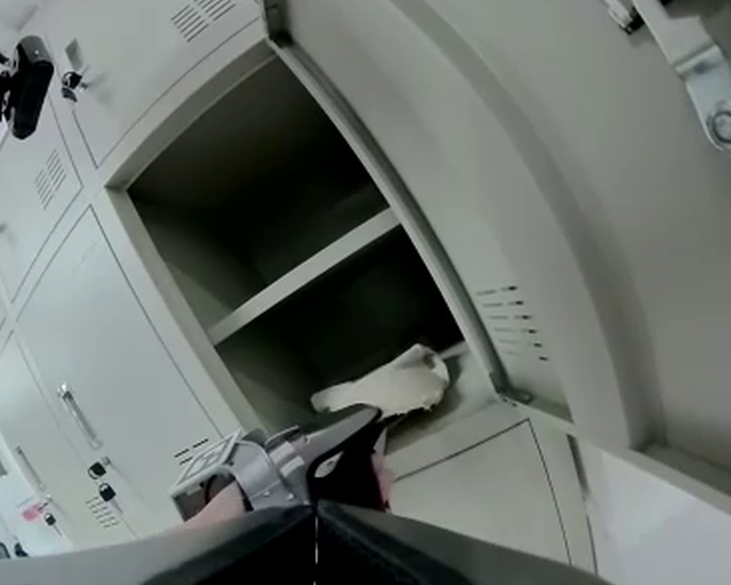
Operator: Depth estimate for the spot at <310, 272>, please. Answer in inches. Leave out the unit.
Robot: 12.6
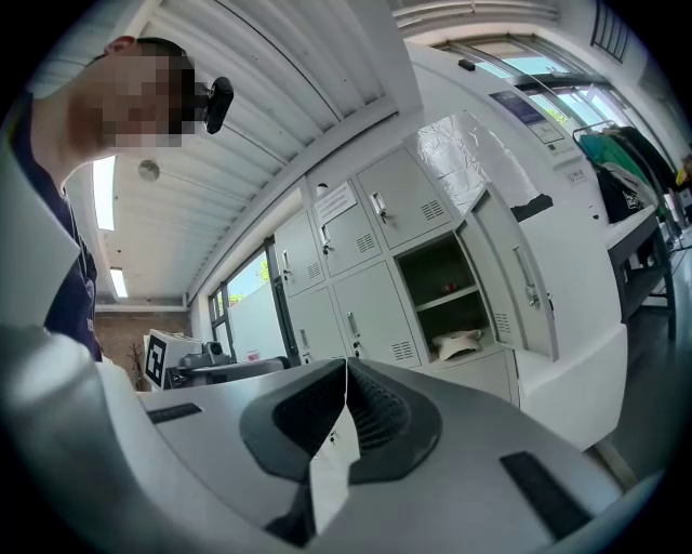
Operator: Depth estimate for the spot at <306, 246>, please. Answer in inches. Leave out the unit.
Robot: 32.4
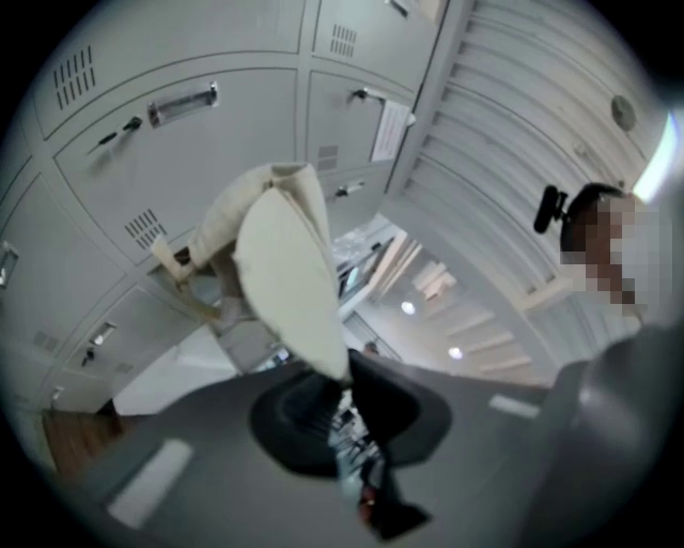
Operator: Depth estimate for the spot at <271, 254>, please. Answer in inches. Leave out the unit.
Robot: 2.8
